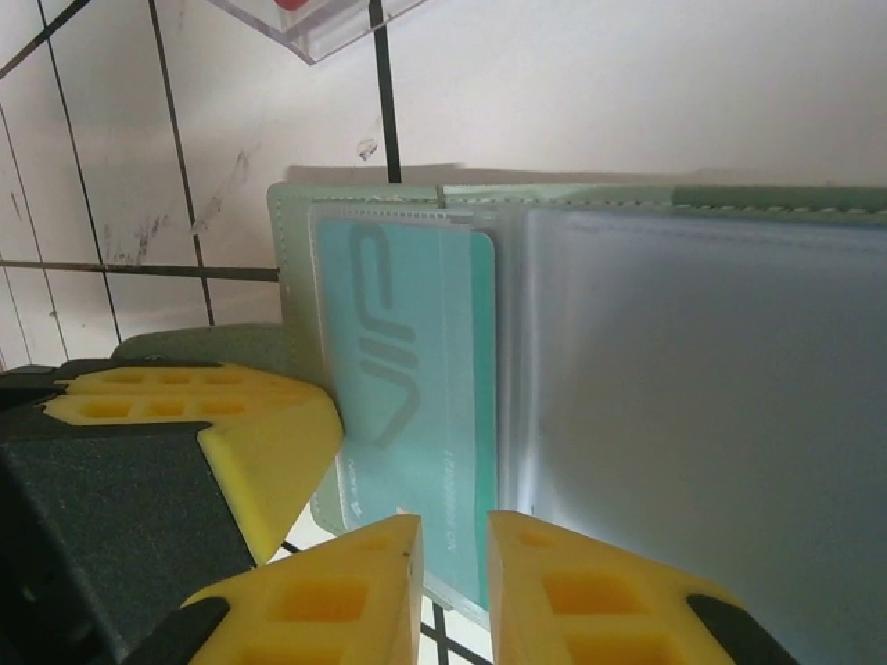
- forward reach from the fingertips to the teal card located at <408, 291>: 4.1 cm
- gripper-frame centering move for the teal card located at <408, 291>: 1.0 cm left / 2.9 cm up
